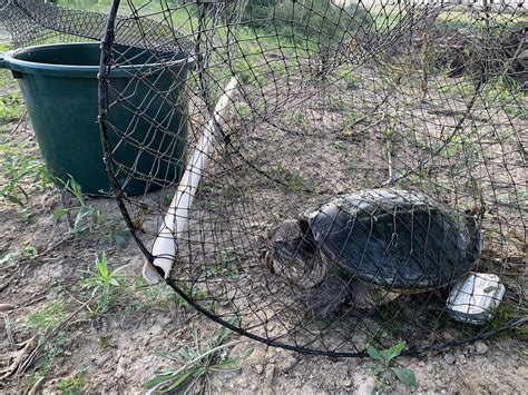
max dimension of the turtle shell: 0.32 m
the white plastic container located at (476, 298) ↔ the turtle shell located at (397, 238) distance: 0.18 m
